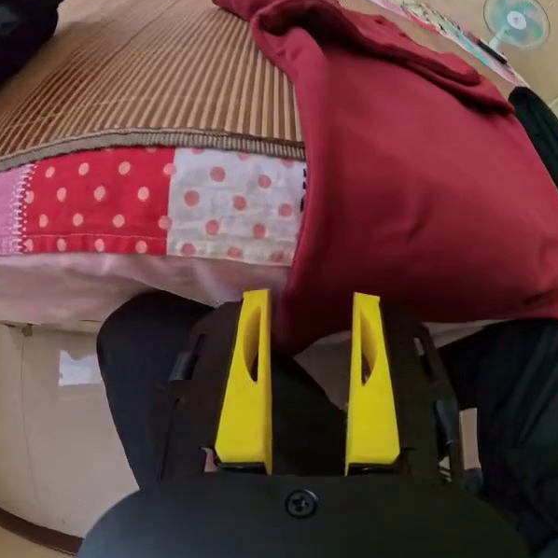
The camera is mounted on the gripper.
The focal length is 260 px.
> what's the gap in depth from the spot at x=142, y=508 to the spot at x=506, y=249
No need to be exact. Say it as you would aloud.
One hundred fifty-one millimetres
> Answer this for the image: the spot at x=503, y=302 closer to the camera than the spot at x=335, y=146? (Y/N)
N
> Measure how far the spot at x=506, y=249 and the spot at x=344, y=164 are from each other. No need to be exact. Say it as you would aloud.
One hundred eighty-seven millimetres
